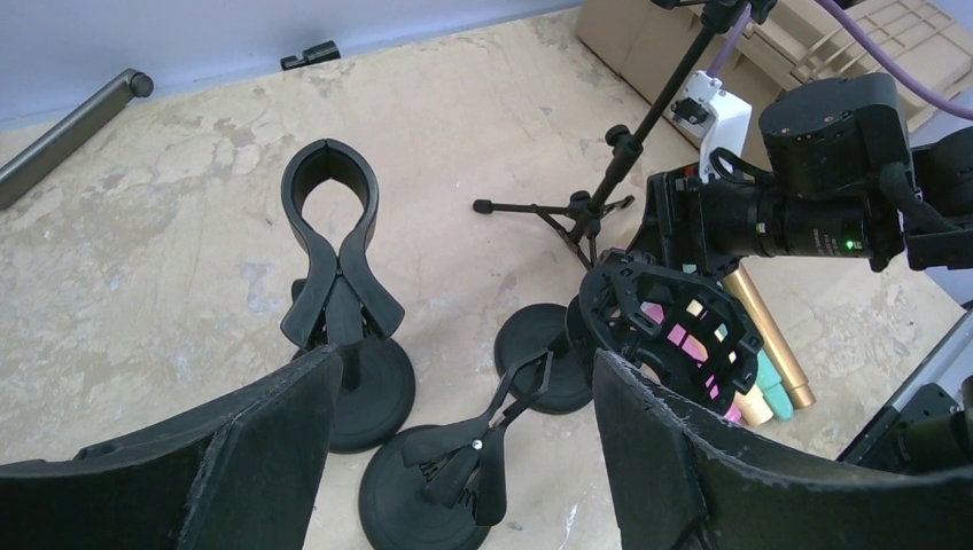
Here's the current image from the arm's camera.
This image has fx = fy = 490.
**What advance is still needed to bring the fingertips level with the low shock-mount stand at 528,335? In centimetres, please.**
The low shock-mount stand at 528,335: 19.3 centimetres.

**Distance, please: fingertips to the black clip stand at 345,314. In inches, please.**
Something like 3.6 inches.

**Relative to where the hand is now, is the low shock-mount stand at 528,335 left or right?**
The answer is right.

